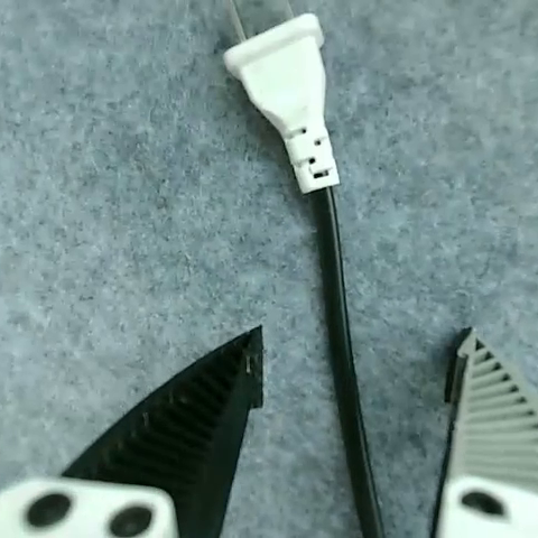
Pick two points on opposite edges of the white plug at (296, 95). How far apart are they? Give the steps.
Actual size ~ 4.0 cm
Opposite edges: (266, 31), (337, 182)
Size in the image = sqrt((337 - 266)**2 + (182 - 31)**2) = 167 px
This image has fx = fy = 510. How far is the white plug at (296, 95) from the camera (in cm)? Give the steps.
Depth = focal length * actual size / size in the image = 510 * 4.0 / 167 = 12.2 cm
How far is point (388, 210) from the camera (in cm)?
13.4
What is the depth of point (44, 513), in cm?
7.3
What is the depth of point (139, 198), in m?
0.149
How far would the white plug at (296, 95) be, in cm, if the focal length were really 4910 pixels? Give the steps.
Depth = focal length * actual size / size in the image = 4910 * 4.0 / 167 = 117.6 cm
